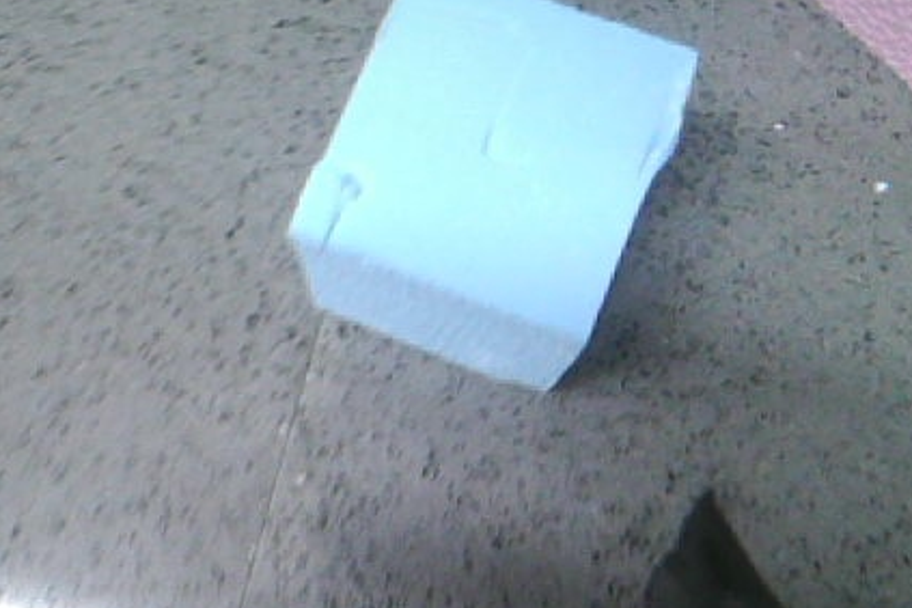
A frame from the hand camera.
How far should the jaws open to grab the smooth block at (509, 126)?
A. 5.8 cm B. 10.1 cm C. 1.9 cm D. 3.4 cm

A

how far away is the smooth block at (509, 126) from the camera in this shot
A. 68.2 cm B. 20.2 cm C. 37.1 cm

B

